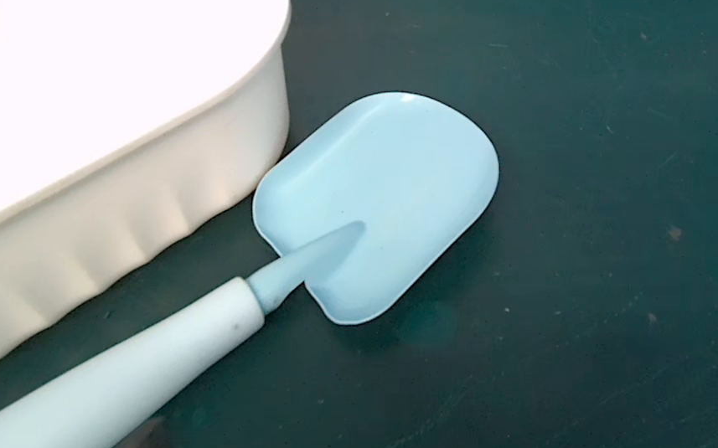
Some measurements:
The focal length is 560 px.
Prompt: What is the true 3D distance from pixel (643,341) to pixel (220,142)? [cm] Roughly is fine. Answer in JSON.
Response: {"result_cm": 15}

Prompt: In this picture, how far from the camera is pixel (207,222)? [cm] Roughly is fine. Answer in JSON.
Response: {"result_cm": 23}

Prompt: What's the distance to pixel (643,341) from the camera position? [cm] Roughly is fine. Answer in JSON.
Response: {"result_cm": 19}

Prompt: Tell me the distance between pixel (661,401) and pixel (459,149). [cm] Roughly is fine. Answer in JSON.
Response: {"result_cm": 10}

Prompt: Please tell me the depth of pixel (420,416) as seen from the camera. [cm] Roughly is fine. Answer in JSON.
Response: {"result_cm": 18}

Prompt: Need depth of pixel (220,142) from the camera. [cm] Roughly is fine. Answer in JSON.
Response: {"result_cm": 19}

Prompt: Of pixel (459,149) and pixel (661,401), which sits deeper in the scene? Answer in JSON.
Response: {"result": "pixel (459,149)"}

